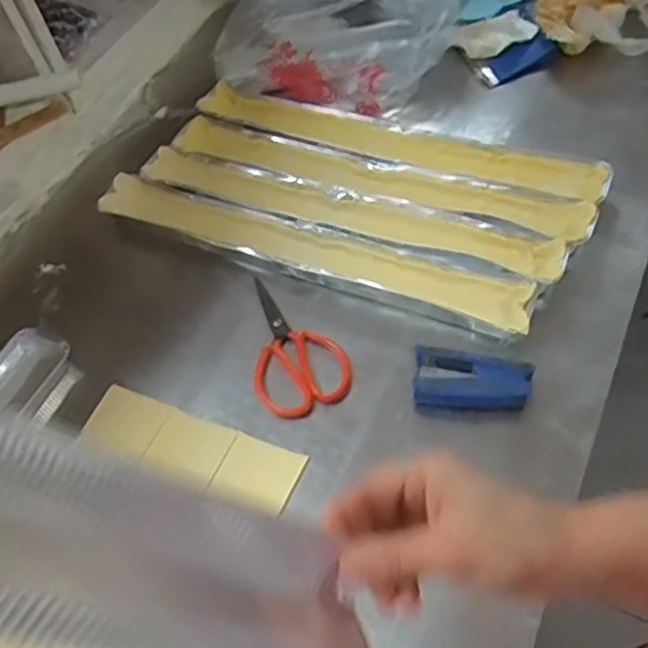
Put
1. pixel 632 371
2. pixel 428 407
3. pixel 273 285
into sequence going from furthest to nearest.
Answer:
pixel 632 371 → pixel 273 285 → pixel 428 407

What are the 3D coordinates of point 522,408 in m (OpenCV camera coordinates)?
(0.199, 0.085, 0.673)

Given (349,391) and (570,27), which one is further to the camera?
(570,27)

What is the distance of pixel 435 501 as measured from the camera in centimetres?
33.5

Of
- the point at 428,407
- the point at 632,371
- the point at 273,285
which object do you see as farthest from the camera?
the point at 632,371

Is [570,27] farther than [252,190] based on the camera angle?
Yes

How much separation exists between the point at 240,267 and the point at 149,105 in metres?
0.393

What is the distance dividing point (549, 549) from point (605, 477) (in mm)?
1146

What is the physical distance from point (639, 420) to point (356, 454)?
3.313 feet

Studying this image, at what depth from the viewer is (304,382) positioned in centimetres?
71.7

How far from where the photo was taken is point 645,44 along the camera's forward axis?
0.960m

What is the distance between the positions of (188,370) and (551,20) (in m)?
0.715

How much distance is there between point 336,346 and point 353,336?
27 millimetres

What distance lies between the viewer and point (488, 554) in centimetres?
31.6

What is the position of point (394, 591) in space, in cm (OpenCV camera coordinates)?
(3.4, 13.0, 32.7)

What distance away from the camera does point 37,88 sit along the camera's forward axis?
931 millimetres

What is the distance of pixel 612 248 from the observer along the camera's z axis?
0.755 metres

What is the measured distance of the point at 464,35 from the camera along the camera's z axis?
1.024m

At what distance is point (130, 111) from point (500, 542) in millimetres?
934

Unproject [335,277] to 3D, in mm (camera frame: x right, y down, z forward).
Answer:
(13, -53, 768)

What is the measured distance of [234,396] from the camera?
0.724 metres

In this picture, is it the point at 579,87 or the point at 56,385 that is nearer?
the point at 56,385

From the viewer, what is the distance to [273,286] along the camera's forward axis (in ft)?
2.632
